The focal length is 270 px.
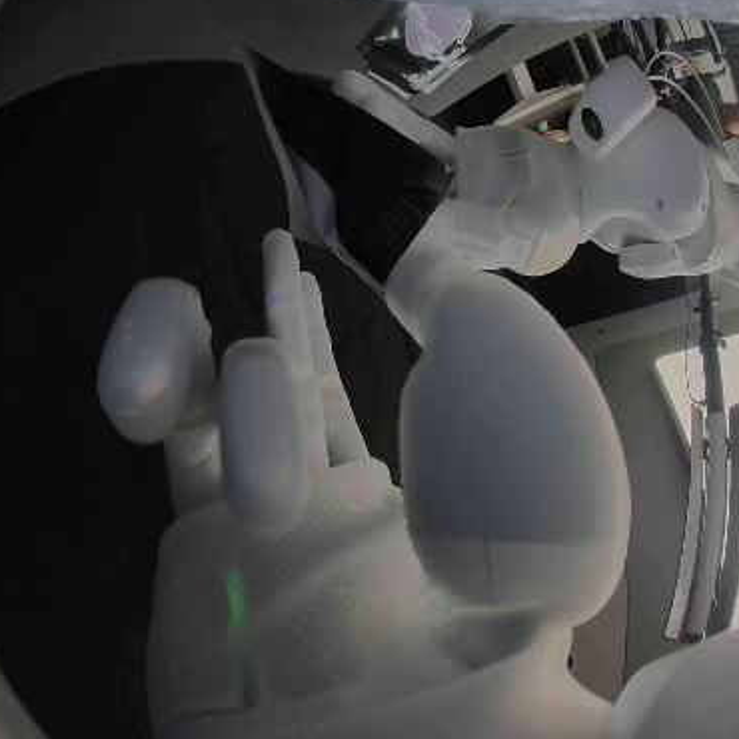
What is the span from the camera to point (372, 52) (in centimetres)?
21.8

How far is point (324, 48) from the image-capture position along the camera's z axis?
0.20 metres

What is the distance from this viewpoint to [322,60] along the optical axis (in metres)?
0.21

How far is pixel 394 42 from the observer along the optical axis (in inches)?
8.12

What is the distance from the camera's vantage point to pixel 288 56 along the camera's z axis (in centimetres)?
18.9

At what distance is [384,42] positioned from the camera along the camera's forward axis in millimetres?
205

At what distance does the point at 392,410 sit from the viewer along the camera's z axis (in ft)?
2.72

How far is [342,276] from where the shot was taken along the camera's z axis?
70.9cm
